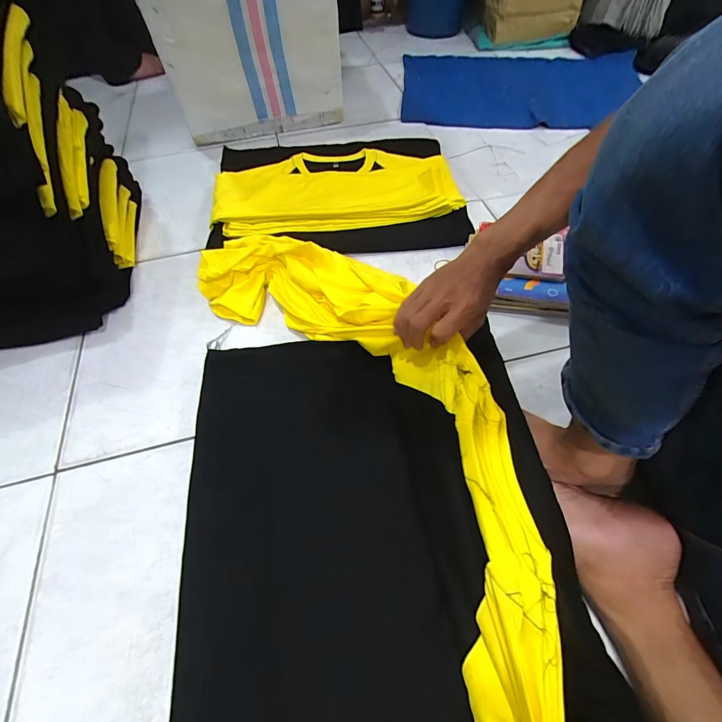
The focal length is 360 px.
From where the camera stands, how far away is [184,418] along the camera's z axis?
1.689 feet

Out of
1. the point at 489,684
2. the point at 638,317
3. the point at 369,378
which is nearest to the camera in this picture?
the point at 638,317

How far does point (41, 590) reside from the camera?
1.334 ft

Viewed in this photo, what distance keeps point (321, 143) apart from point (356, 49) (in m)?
0.66

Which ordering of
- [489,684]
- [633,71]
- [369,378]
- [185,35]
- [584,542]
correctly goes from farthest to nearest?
[633,71]
[185,35]
[369,378]
[584,542]
[489,684]

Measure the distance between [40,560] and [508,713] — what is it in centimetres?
53.0

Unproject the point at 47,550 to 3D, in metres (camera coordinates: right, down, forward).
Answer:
(-0.378, 0.229, 0.429)

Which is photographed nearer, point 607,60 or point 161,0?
point 161,0

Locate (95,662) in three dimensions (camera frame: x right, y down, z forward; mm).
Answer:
(-278, 315, 373)

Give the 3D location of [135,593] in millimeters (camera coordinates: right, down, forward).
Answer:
(-256, 265, 405)

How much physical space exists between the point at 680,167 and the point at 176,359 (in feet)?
1.99

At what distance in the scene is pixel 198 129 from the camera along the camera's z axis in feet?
3.07

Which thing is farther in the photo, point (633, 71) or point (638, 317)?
point (633, 71)

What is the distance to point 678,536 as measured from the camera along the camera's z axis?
0.35 metres

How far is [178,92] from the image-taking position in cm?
87.6

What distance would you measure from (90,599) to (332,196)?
750 mm

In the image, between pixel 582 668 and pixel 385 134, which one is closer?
pixel 582 668

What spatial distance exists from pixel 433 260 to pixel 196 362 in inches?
18.09

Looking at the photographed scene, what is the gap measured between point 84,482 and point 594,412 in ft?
1.94

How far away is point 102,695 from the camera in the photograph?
14.15 inches

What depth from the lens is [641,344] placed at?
0.22 m

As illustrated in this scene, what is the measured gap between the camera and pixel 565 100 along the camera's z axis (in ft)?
3.51

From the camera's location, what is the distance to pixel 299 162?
0.84 meters
